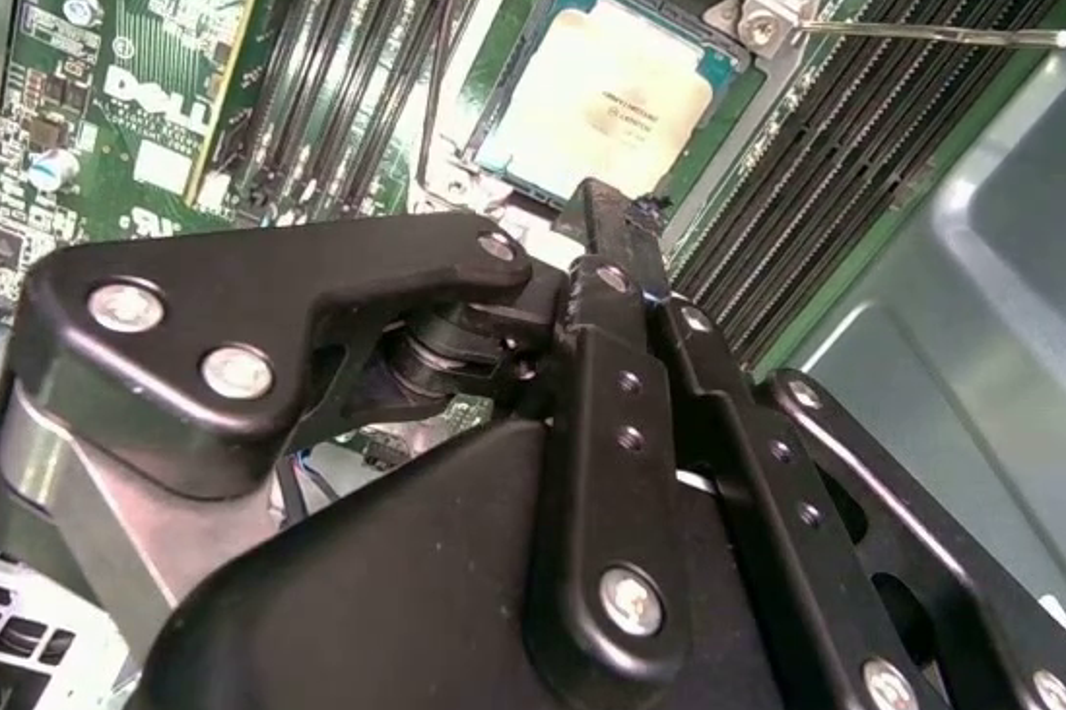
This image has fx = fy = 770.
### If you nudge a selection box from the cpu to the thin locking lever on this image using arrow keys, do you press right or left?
right

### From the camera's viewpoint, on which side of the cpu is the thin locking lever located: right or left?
right

